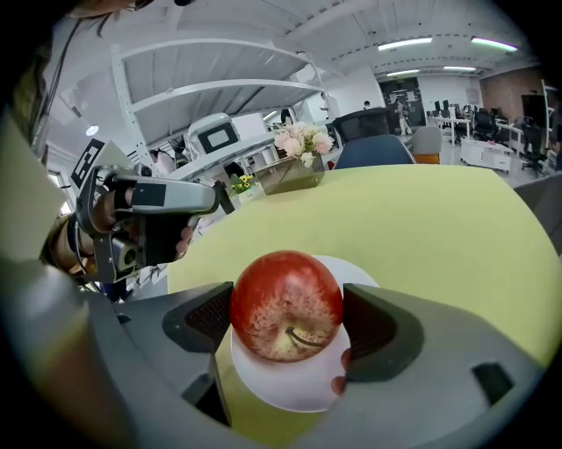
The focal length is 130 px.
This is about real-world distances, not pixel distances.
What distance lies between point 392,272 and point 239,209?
1.622 ft

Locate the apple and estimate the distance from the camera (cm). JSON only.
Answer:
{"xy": [285, 302], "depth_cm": 6.2}

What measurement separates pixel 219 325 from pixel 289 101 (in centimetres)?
207.0

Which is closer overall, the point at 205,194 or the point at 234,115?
the point at 205,194

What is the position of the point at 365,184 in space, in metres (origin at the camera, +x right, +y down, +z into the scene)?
(0.199, -0.088, 0.292)

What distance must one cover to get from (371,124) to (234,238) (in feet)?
3.55

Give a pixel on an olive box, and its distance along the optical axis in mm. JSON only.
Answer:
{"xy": [294, 173], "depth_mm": 390}

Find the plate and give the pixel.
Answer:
[289, 389]

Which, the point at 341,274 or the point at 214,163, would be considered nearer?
the point at 341,274

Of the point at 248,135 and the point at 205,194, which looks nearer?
the point at 205,194

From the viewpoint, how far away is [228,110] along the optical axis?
1.03m

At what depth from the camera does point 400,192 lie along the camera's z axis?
0.21 meters

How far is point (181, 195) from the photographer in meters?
0.10

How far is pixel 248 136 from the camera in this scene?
3818 mm

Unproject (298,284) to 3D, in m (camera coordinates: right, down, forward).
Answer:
(0.007, 0.034, 0.065)

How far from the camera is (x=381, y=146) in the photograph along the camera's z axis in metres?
0.51

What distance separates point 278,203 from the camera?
15.51 inches

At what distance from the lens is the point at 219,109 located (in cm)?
90.6

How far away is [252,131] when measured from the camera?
3853mm

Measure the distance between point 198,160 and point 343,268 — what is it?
0.78 m
